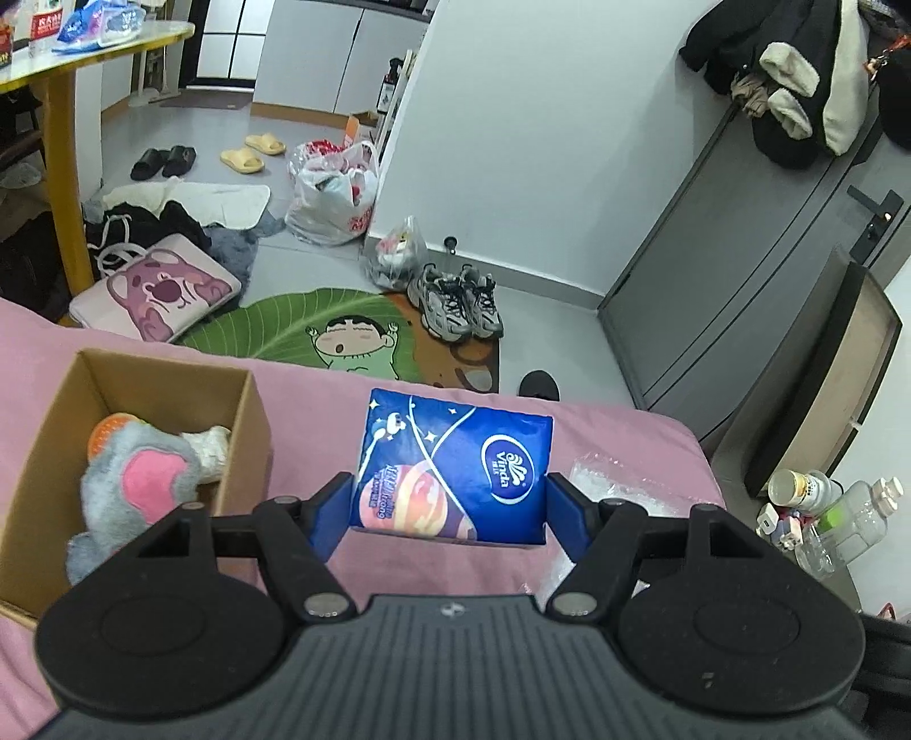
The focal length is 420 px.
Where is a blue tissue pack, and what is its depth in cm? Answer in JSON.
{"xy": [456, 473], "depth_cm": 13.6}
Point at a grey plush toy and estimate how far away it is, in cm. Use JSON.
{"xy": [137, 484], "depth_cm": 19.4}
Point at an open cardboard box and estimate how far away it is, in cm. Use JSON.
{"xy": [251, 433], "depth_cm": 24.8}
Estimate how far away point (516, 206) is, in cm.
122.5
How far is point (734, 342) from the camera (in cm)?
94.2
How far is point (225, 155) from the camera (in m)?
1.39
